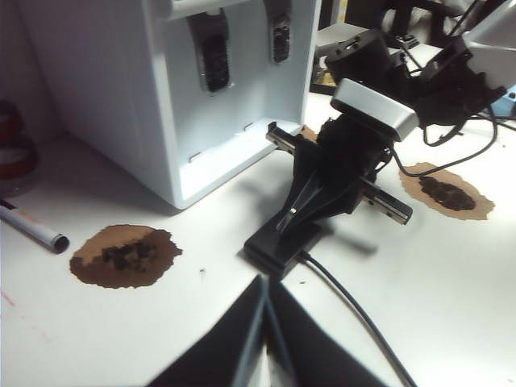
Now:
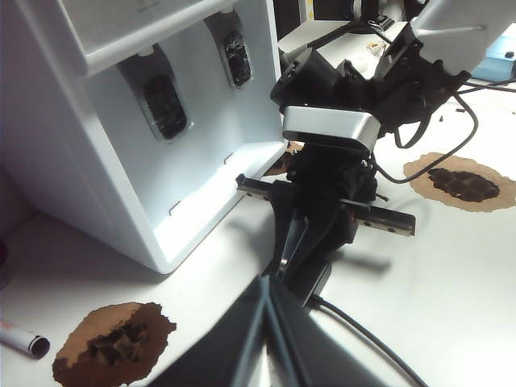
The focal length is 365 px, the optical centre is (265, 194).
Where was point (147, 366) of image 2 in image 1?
[152, 277]
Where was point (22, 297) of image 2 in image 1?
[44, 202]
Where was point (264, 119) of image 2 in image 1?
[289, 99]
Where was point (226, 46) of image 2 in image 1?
[275, 24]
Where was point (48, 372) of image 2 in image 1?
[66, 265]
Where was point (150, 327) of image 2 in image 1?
[159, 248]
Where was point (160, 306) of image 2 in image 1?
[169, 234]
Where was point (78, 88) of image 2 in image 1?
[157, 28]
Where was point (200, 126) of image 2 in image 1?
[236, 89]
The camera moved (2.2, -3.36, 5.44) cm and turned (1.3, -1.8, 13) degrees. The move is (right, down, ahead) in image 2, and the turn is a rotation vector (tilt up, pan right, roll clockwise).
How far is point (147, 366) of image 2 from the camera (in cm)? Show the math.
In image 1: (152, 277)
Lens distortion: small
With the camera's turn undone = (152, 277) rotated by (-1.3, 1.8, -13) degrees = (186, 307)
Shift in y = 307 - 366 = -59 px
Pixels from centre = 307 - 194 = 113 px
Depth = (focal length * move down - pixels from centre * move ahead) / shift = (365 * (-3.36) - 113 * 5.44) / (-59) = (-1226.4 - 614.72) / (-59) = -1841.12 / (-59) = 31.2 cm
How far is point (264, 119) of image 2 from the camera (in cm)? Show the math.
In image 1: (289, 99)
Lens distortion: small
With the camera's turn undone = (289, 99) rotated by (-1.3, 1.8, -13) degrees = (279, 103)
Shift in y = 103 - 119 = -16 px
Pixels from centre = 103 - 194 = -91 px
Depth = (focal length * move down - pixels from centre * move ahead) / shift = (365 * (-3.36) - (-91) * 5.44) / (-16) = (-1226.4 - (-495.04)) / (-16) = -731.36 / (-16) = 45.7 cm
